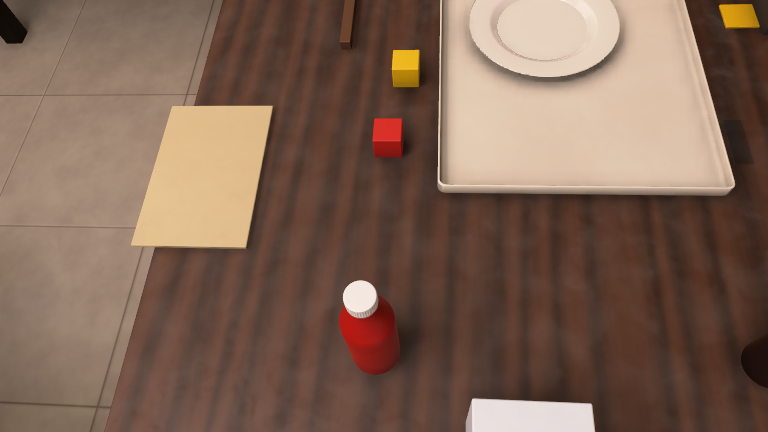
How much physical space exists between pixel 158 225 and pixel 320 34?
408mm

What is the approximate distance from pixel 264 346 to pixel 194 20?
1.720 meters

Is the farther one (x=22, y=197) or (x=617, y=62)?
(x=22, y=197)

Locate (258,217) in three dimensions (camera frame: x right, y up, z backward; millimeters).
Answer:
(-172, -2, -799)

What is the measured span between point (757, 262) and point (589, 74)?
13.67 inches

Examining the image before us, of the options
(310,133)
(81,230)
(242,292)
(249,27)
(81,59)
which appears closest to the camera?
(242,292)

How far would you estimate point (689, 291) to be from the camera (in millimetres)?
704

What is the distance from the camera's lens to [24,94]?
6.495ft

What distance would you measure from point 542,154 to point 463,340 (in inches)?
11.43

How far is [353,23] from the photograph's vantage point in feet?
3.128

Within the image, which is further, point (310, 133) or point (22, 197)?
point (22, 197)

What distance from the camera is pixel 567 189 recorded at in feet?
2.515

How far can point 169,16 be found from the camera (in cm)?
211.7

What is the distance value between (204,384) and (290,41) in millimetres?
559

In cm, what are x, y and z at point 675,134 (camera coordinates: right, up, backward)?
(40.6, 11.3, -81.2)

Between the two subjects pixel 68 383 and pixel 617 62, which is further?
pixel 68 383

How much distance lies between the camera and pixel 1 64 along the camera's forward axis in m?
2.059

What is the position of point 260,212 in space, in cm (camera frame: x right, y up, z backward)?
(-17.0, 0.5, -80.2)

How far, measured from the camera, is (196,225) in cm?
79.0

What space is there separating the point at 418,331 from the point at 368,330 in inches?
5.91

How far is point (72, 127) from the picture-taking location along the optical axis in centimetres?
189.2

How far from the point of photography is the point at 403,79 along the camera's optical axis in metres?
0.877

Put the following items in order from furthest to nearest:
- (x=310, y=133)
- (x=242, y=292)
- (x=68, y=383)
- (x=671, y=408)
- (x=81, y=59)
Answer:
(x=81, y=59)
(x=68, y=383)
(x=310, y=133)
(x=242, y=292)
(x=671, y=408)
